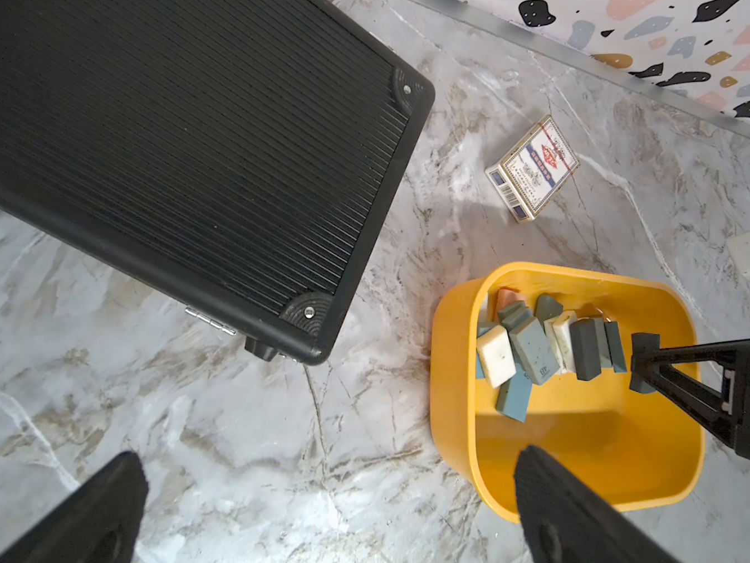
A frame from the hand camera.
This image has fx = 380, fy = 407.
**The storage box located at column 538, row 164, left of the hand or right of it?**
right

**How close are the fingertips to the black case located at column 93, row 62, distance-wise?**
21.6 centimetres

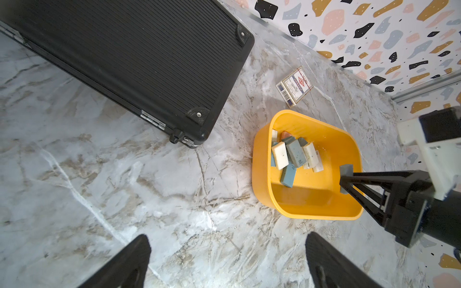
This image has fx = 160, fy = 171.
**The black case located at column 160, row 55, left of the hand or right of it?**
left

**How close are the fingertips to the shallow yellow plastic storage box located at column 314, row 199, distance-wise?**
31.7 centimetres

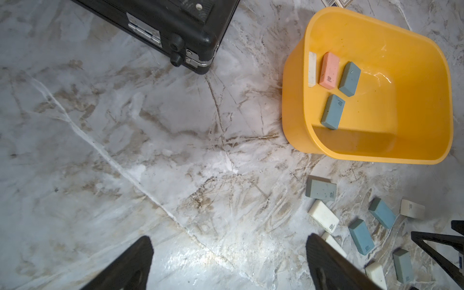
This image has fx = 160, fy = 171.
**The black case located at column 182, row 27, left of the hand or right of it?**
left

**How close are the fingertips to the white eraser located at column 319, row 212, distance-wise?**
18.9 centimetres

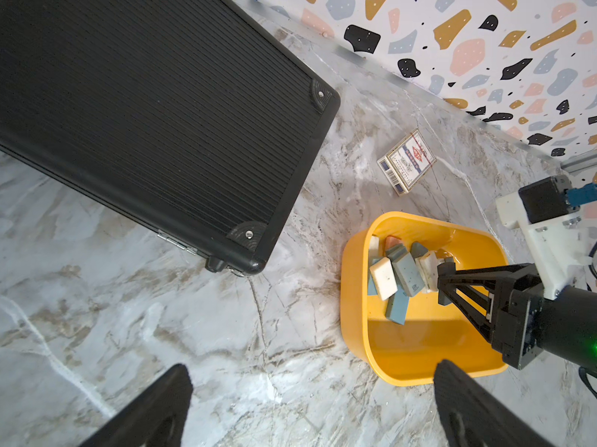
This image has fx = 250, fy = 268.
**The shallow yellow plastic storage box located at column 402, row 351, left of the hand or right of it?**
right

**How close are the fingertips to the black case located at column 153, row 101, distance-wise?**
21.2 centimetres

